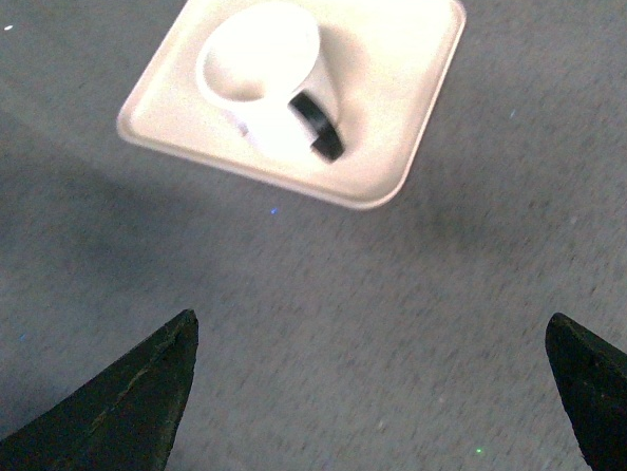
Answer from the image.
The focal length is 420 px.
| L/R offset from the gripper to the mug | left by 3 inches |
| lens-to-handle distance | 12 inches |
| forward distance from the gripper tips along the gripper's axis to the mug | 12 inches |
